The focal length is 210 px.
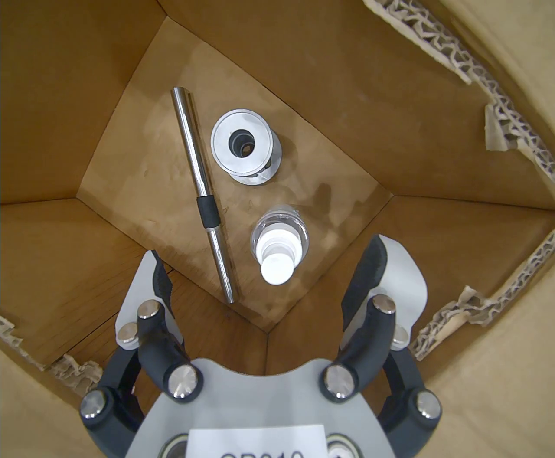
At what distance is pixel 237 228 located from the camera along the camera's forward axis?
0.242 metres

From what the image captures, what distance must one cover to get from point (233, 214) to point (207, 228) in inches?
1.26

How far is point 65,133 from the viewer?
185 mm

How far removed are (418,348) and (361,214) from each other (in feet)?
0.499

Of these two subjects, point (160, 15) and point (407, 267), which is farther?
point (160, 15)

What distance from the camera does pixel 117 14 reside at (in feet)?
0.505

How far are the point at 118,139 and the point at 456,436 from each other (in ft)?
1.143

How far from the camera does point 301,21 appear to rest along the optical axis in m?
0.091

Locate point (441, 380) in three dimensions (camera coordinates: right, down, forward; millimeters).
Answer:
(76, 68, 86)

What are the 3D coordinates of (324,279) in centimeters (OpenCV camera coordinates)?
(6.2, 6.3, 24.3)

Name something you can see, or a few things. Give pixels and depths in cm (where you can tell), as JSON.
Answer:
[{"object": "bottle", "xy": [281, 236]}, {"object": "box", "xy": [64, 130], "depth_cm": 18.3}]

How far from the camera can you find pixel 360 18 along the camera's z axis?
7.0cm

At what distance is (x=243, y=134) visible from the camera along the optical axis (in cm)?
15.9

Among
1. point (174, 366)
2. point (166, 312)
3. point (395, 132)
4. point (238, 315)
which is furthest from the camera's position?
point (238, 315)

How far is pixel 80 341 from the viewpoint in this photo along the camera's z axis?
13.7cm

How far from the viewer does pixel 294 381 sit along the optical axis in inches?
2.29

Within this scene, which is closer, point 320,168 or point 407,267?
point 407,267

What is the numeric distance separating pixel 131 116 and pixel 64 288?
176 millimetres
